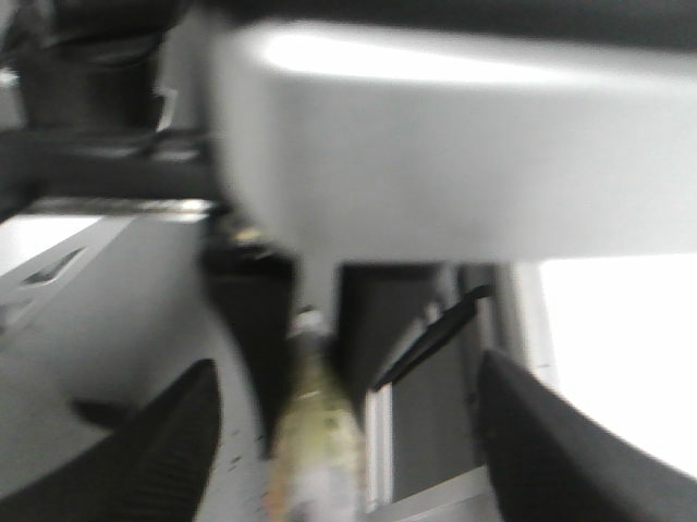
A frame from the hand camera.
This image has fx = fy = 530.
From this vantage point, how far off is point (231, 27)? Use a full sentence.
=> Looking through the camera, point (231, 27) is about 4.8 centimetres away.
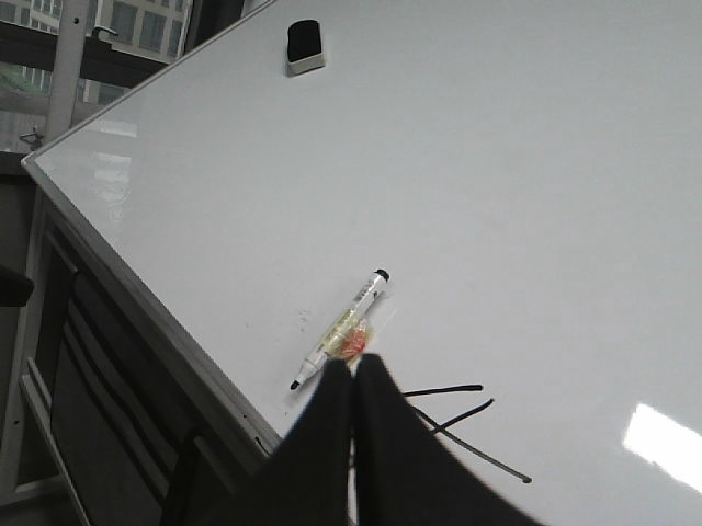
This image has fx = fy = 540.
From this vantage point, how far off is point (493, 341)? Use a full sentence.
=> Looking through the camera, point (493, 341) is about 43.0 centimetres away.
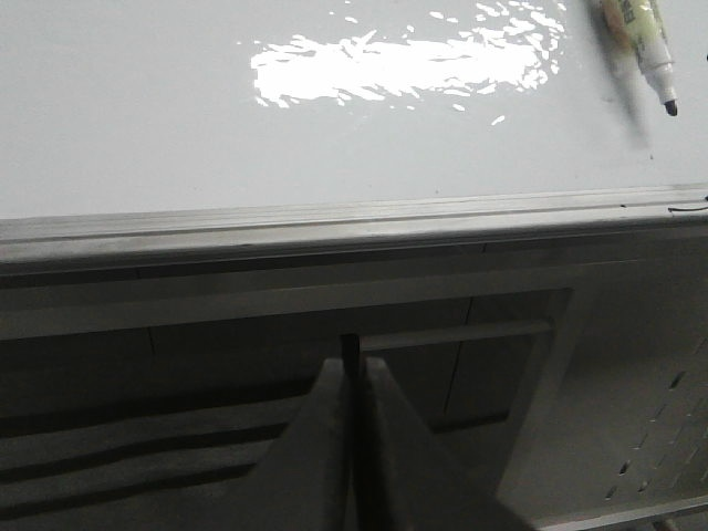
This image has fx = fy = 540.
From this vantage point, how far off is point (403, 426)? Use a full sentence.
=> Looking through the camera, point (403, 426) is about 8.5 centimetres away.
